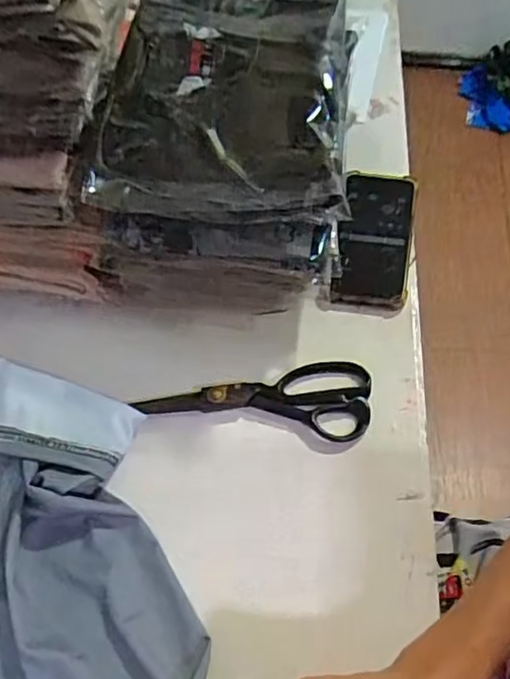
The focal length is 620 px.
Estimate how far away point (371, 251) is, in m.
0.61
